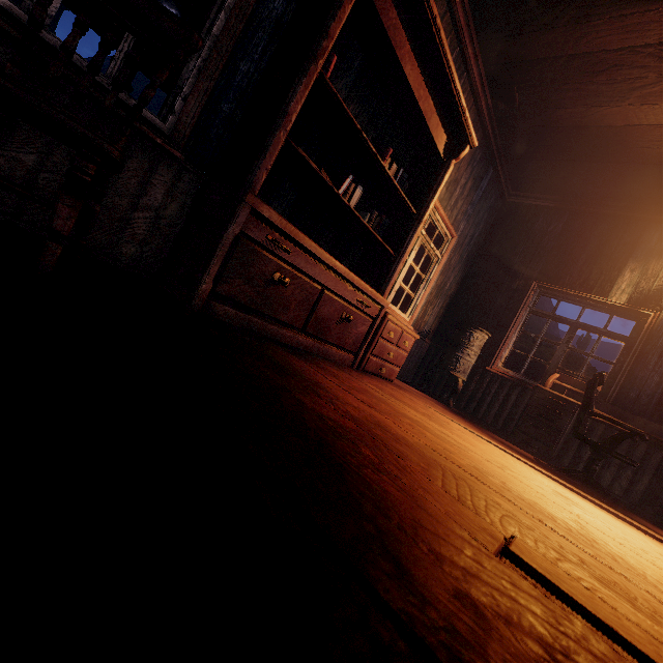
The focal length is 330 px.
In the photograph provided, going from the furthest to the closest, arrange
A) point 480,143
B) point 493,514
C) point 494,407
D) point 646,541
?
point 494,407
point 480,143
point 646,541
point 493,514

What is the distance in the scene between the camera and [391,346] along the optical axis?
3865 millimetres

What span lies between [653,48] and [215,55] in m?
3.94

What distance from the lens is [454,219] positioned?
5137mm

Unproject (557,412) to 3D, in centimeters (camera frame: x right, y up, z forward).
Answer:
(289, -104, 424)

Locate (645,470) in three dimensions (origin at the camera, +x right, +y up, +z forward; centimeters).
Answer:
(393, -174, 414)

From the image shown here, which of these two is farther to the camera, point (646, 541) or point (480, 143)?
point (480, 143)

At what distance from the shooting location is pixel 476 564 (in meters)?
0.71

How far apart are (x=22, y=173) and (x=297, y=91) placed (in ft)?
5.17

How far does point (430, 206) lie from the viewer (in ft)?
11.5

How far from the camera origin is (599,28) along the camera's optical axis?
313cm

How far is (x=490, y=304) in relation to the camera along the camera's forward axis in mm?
5785

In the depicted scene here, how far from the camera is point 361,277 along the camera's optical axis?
3746 mm

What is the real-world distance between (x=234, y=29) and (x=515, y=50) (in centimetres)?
332

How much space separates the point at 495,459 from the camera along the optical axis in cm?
229

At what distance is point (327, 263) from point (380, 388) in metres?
1.19

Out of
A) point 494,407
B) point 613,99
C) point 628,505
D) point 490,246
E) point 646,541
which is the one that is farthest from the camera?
point 490,246

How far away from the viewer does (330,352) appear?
3189 millimetres

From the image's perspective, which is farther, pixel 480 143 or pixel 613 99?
pixel 480 143

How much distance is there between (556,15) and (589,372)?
20339 mm

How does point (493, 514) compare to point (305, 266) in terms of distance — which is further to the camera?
point (305, 266)

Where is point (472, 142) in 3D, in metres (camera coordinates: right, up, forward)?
(1.45, 1.94, 3.40)

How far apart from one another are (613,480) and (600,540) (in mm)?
3814
